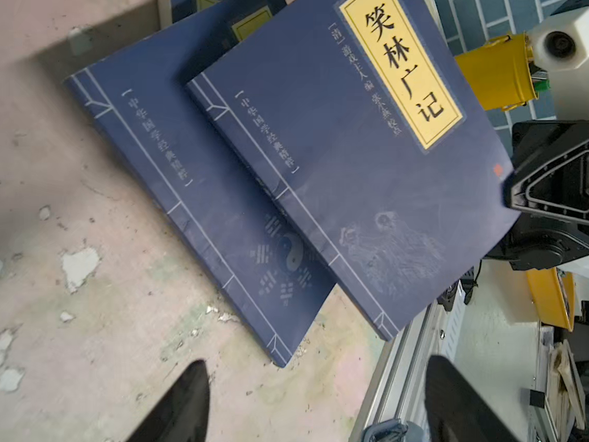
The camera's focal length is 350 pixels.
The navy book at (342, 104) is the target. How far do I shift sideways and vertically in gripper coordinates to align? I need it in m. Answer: right by 0.016 meters, then up by 0.033 meters
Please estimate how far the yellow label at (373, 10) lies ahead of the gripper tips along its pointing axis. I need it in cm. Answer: 14.6 centimeters
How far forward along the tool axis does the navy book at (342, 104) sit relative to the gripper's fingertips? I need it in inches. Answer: 4.8 inches
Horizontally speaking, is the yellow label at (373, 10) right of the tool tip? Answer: yes
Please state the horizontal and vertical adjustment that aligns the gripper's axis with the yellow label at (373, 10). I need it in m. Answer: right by 0.033 meters, then up by 0.075 meters
